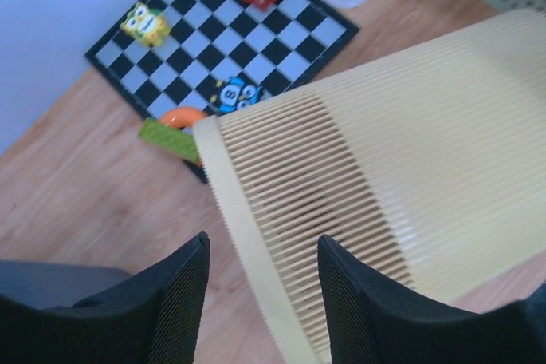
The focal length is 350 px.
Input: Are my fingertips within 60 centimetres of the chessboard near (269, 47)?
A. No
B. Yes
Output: B.
